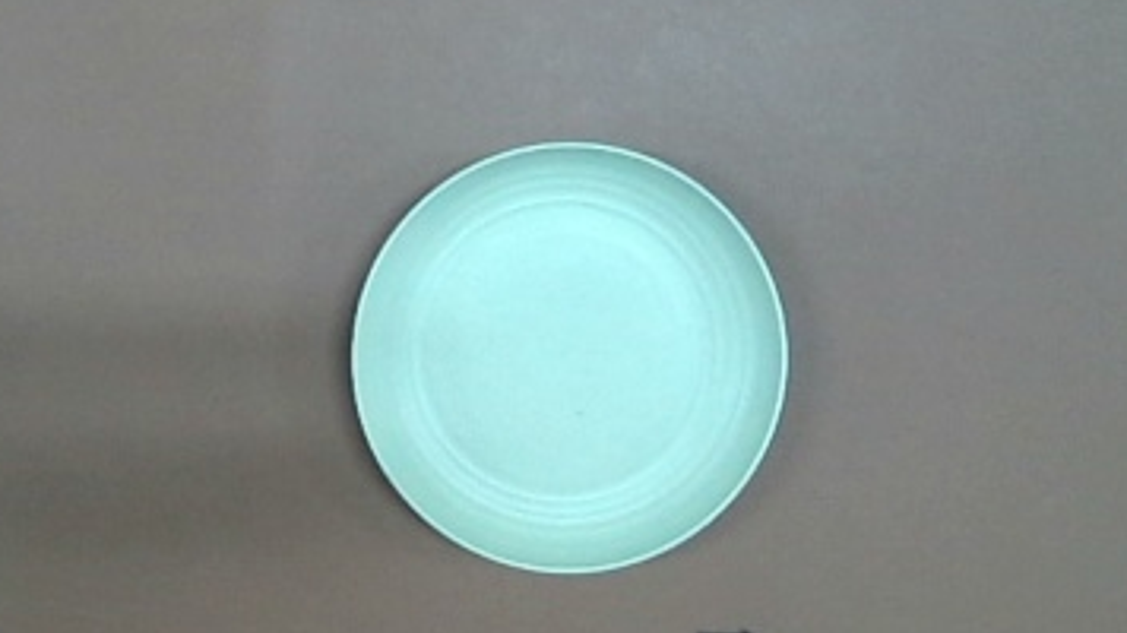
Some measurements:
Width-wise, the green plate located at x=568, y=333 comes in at 22.6 cm.
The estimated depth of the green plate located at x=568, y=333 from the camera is 65.2 cm.
